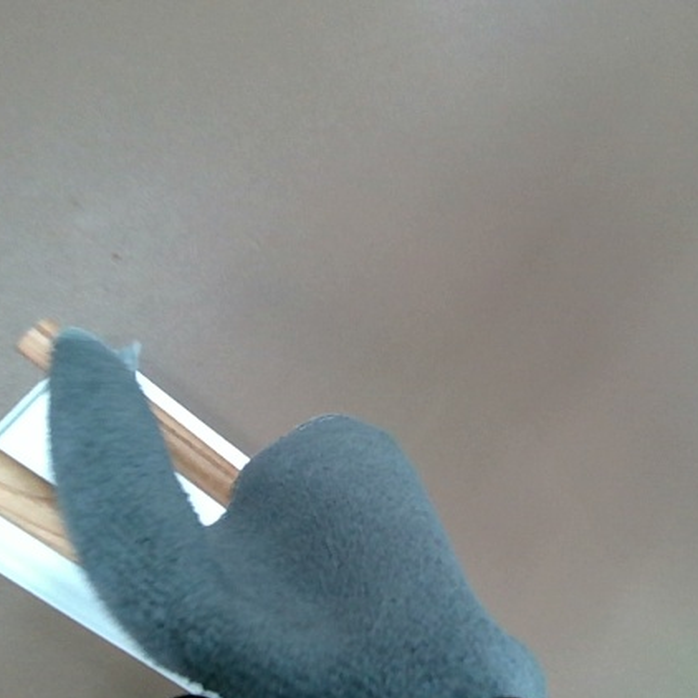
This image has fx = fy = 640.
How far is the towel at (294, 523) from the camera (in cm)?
13.9
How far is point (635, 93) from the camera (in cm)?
50.4
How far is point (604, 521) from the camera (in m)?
0.439
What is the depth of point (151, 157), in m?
0.329
